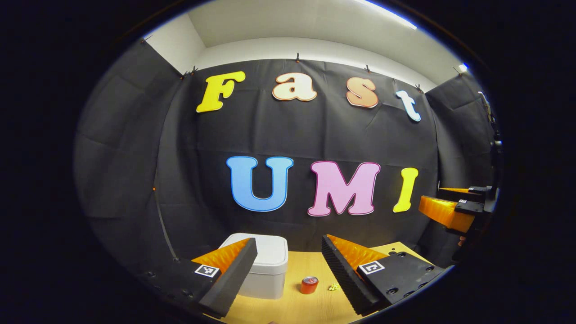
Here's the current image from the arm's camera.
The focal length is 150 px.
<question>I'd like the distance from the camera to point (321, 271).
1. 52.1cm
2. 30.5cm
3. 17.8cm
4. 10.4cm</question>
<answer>1</answer>
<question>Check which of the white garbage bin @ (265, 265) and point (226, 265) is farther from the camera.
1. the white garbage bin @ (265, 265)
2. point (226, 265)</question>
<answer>1</answer>
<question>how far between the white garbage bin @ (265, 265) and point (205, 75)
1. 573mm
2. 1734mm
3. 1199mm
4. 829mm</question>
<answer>3</answer>
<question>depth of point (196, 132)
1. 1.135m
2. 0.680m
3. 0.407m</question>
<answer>2</answer>
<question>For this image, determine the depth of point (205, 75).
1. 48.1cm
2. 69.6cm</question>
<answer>2</answer>
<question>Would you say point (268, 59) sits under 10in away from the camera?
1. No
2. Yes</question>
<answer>1</answer>
